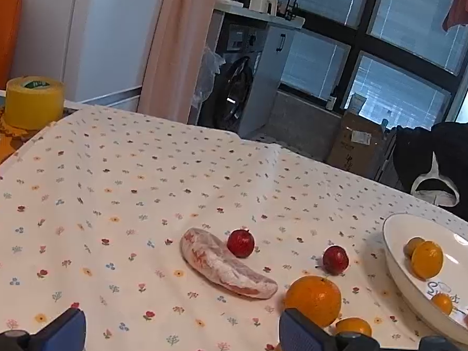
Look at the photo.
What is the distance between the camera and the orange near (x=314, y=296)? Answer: About 27.1 cm.
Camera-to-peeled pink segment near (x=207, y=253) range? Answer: About 29.8 cm.
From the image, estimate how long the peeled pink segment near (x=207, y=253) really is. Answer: About 8.5 cm.
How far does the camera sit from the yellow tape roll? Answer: About 44.2 cm.
